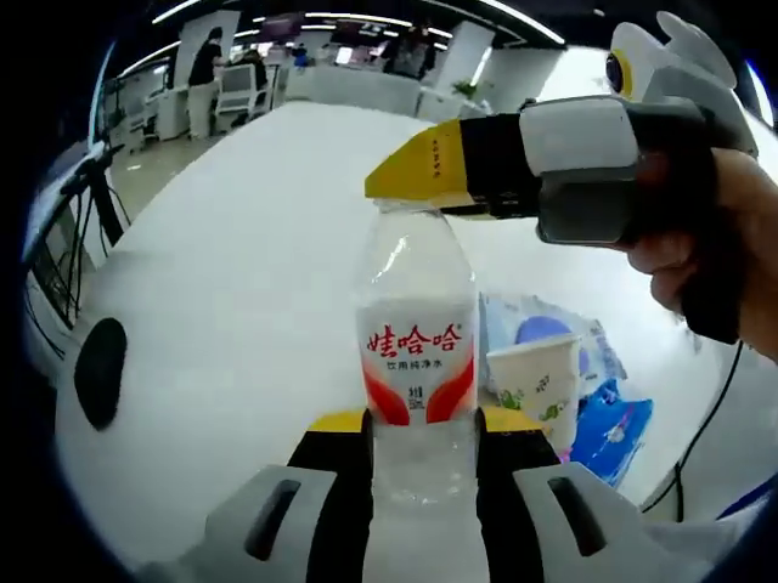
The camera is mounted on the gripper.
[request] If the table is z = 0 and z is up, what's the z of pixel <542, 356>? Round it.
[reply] Its height is 0.08 metres.
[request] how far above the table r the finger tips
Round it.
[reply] I'd estimate 0.06 metres.
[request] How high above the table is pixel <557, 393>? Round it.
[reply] It's 0.07 metres up.
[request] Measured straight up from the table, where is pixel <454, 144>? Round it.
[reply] Its height is 0.17 metres.
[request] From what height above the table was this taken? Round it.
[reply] The camera is at 0.19 metres.
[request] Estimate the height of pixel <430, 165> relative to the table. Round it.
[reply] It's 0.16 metres up.
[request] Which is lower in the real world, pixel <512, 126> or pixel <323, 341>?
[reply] It's pixel <323, 341>.
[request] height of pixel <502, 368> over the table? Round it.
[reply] It's 0.06 metres up.
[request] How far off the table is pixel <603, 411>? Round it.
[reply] Its height is 0.04 metres.
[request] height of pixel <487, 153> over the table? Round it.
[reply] Its height is 0.17 metres.
